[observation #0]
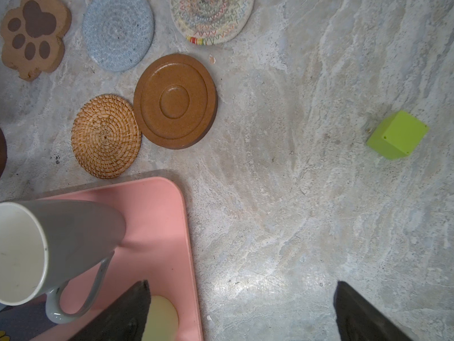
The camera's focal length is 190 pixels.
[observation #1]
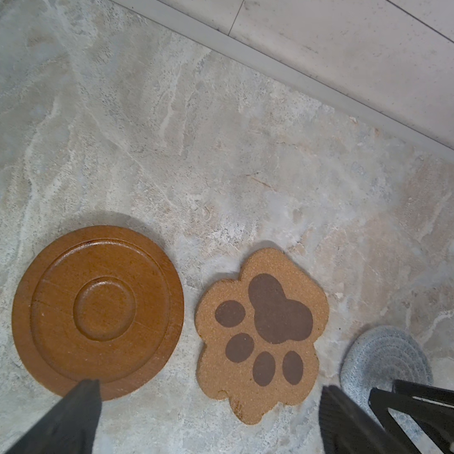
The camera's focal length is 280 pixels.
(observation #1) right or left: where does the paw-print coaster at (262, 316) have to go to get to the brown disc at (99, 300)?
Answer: left
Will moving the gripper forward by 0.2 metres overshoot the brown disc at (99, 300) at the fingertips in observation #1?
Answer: Yes.
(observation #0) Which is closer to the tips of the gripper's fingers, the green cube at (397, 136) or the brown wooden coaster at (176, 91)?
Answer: green cube
